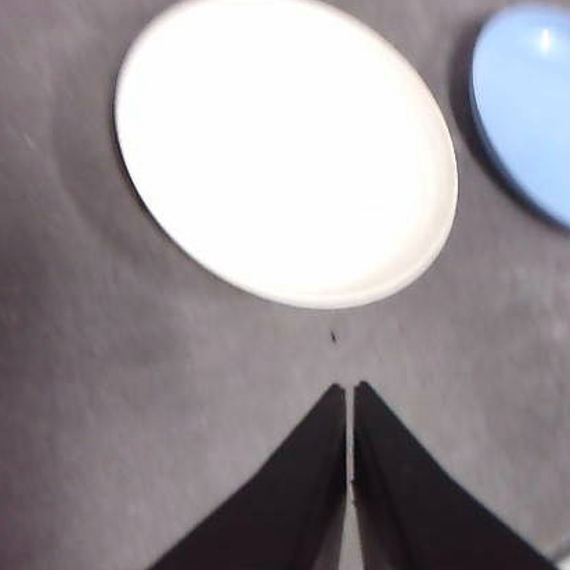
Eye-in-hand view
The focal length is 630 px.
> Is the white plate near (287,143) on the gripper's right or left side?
left
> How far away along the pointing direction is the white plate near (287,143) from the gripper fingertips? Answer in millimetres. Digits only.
270
